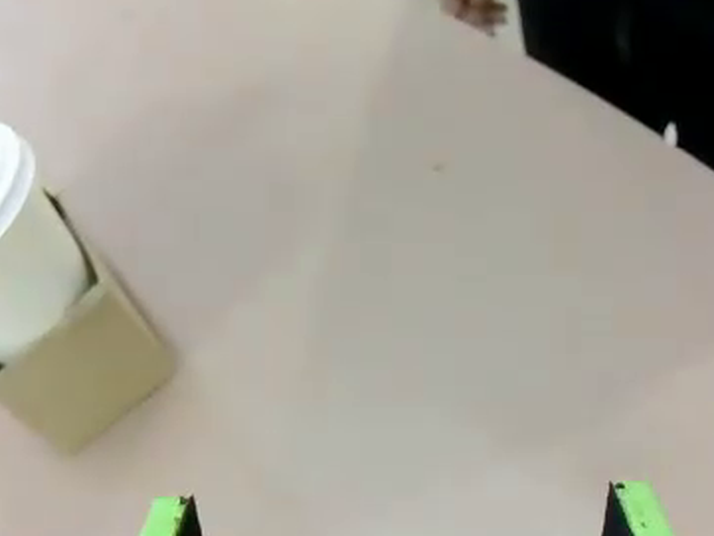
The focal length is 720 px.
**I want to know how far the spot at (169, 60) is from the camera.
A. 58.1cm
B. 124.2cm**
A

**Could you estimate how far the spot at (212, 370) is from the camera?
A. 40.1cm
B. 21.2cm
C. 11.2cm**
A

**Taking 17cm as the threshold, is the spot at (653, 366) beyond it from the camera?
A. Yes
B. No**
A

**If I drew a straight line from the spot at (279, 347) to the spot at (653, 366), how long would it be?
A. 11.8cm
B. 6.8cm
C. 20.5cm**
C

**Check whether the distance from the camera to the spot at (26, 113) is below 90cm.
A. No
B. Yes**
B

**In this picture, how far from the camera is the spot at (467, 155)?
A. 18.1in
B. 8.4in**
A

